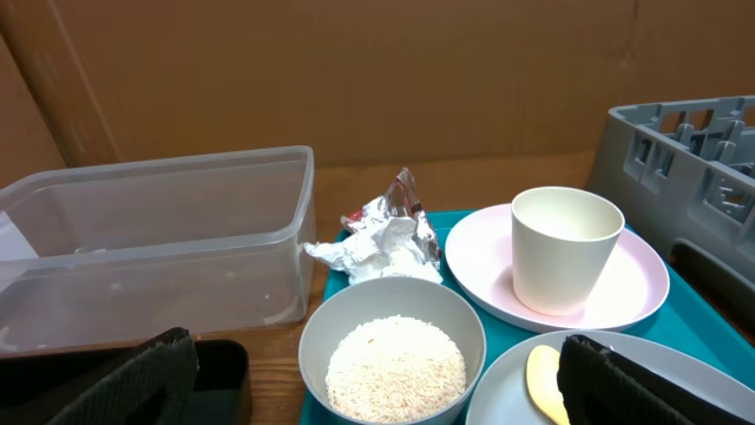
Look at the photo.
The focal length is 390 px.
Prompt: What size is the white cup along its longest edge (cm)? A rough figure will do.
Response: Roughly 10 centimeters

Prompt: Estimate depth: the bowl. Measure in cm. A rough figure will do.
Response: Roughly 25 centimeters

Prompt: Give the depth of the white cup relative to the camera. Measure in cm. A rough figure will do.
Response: Roughly 26 centimeters

